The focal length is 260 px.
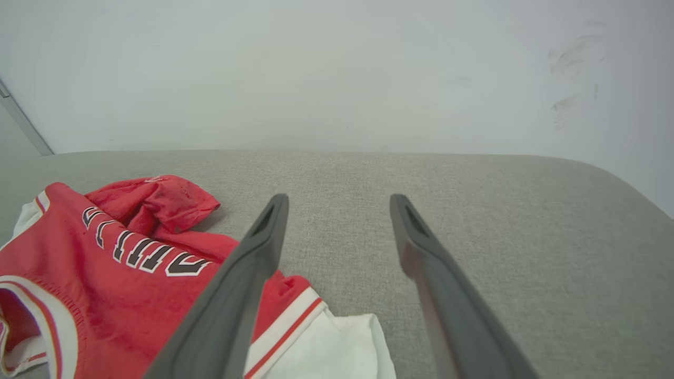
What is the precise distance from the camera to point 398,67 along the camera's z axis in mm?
497

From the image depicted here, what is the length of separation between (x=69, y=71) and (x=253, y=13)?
20.64 inches

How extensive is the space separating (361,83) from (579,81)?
1.355 ft

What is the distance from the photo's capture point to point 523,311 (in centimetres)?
18.2

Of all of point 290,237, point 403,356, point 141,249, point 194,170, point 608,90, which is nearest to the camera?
point 403,356

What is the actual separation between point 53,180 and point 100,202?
0.25m

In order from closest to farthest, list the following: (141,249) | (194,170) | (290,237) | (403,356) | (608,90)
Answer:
(403,356)
(141,249)
(290,237)
(194,170)
(608,90)

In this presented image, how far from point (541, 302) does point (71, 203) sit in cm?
42.5

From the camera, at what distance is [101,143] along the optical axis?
719 mm

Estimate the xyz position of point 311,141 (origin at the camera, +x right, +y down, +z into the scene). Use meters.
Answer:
(-0.058, -0.107, 0.614)

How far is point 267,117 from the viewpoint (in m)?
0.60

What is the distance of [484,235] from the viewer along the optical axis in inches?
9.52

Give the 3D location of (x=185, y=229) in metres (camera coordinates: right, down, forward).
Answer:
(-0.146, 0.043, 0.248)

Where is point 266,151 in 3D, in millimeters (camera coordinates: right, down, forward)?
(-118, -59, 434)

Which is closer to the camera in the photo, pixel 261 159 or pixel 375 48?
pixel 261 159

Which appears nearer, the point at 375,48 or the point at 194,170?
the point at 194,170

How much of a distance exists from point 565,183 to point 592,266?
0.472 ft

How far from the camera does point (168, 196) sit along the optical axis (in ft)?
0.79

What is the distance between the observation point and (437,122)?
548 mm

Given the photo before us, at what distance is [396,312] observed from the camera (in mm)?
186

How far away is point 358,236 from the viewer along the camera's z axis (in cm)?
24.7

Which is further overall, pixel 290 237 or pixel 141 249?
pixel 290 237

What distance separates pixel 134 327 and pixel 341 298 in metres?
0.14
